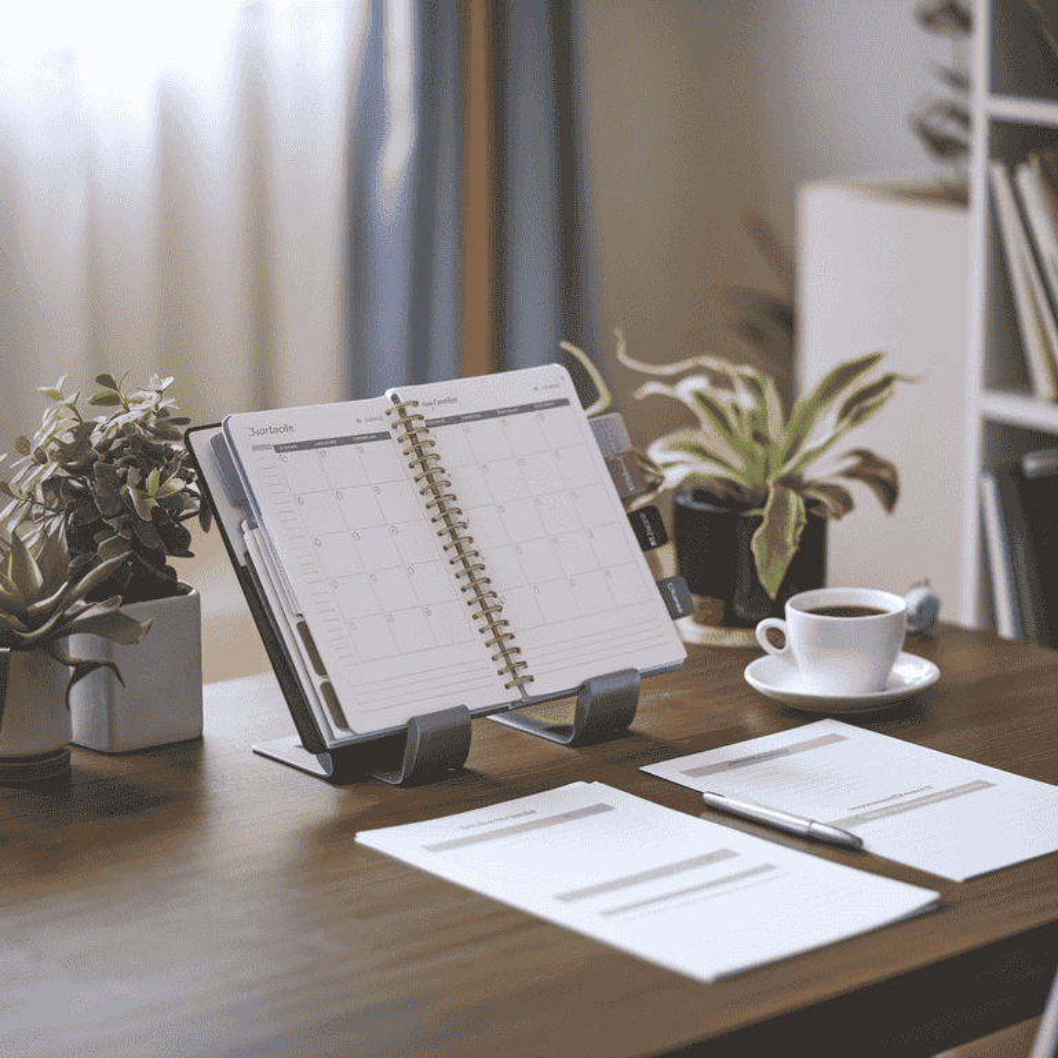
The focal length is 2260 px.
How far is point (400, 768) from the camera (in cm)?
151.9
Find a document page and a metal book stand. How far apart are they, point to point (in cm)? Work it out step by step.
Document page: pixel (650, 878), depth ≈ 133.3 cm
Metal book stand: pixel (452, 734), depth ≈ 148.7 cm
Offset in the image plane ≈ 14.1 cm
Depth offset = 148.7 - 133.3 = 15.4 cm
Total distance = √(offset in the image plane² + depth offset²) = √(14.1² + 15.4²) = 20.9 cm
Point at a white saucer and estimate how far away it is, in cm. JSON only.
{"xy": [803, 699], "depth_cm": 161.2}
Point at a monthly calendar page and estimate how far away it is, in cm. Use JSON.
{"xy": [362, 565], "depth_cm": 152.0}
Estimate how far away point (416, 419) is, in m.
1.58
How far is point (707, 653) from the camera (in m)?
1.77
